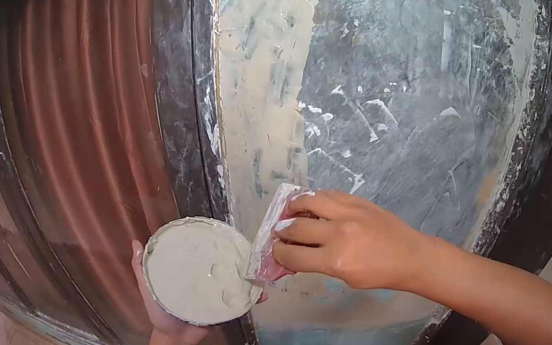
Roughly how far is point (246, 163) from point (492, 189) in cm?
51.9

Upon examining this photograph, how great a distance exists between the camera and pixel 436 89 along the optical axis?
0.366 meters

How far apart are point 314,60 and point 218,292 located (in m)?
0.333

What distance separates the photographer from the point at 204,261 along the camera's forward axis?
0.312 meters

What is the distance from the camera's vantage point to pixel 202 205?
0.504 meters

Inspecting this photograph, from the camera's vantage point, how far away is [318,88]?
0.385 metres

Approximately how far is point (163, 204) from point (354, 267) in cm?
75.6

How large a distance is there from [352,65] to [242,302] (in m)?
0.352

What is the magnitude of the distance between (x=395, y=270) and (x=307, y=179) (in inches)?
10.65

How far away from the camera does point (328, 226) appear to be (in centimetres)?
21.2

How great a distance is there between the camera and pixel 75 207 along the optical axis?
2.615ft

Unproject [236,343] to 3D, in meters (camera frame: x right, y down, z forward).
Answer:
(-0.147, 0.565, 0.762)

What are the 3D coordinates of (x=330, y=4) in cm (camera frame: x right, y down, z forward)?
(7.0, -24.0, 32.3)

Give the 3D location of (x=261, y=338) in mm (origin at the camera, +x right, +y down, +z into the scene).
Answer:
(-60, 512, 726)

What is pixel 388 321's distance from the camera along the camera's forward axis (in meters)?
0.672

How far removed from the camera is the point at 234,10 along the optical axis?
33.3 cm

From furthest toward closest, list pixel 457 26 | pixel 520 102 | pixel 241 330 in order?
pixel 241 330 → pixel 520 102 → pixel 457 26

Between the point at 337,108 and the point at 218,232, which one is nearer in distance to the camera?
the point at 218,232

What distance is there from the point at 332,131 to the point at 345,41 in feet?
0.470

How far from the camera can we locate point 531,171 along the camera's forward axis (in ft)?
1.192

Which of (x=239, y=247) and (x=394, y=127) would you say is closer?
(x=239, y=247)

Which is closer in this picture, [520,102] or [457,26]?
[457,26]

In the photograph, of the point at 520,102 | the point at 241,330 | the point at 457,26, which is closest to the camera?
the point at 457,26
